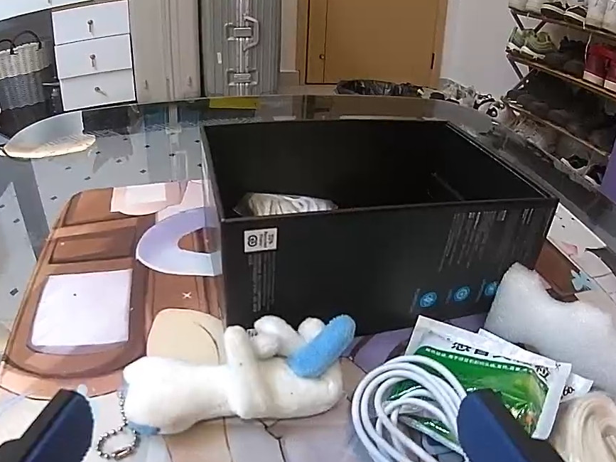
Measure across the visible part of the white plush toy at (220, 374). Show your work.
Real size ~ 8.7 cm
Edges: (124, 387), (337, 360)
Size in pixels = sqrt((337 - 124)**2 + (387 - 360)**2) = 215 px
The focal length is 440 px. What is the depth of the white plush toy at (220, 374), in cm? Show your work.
Depth = focal length * real size / size in pixels = 440 * 8.7 / 215 = 17.8 cm
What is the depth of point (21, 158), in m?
0.428
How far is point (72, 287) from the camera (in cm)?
24.4
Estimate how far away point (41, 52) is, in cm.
160.6
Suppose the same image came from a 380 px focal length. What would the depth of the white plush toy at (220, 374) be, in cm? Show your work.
Depth = focal length * real size / size in pixels = 380 * 8.7 / 215 = 15.4 cm
